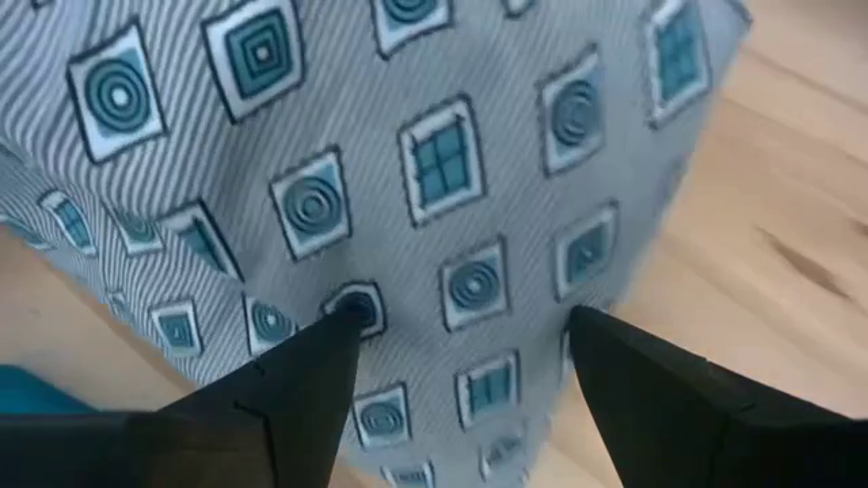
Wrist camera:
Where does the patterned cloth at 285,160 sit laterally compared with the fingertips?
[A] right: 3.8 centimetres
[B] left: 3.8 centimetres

[B] left: 3.8 centimetres

